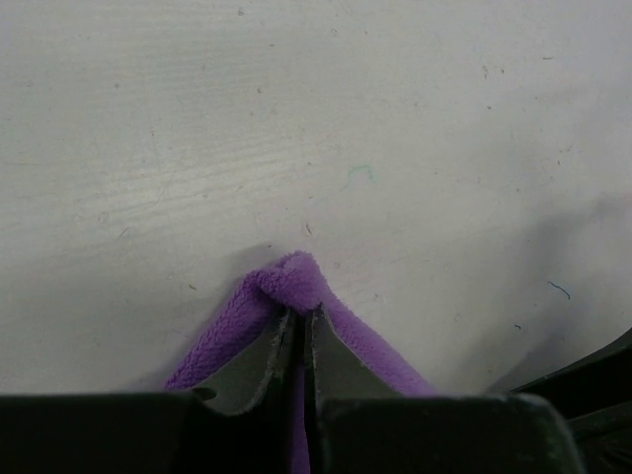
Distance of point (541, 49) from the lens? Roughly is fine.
approximately 250 mm

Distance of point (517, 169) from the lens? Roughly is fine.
approximately 229 mm

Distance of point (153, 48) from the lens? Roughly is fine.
approximately 142 mm

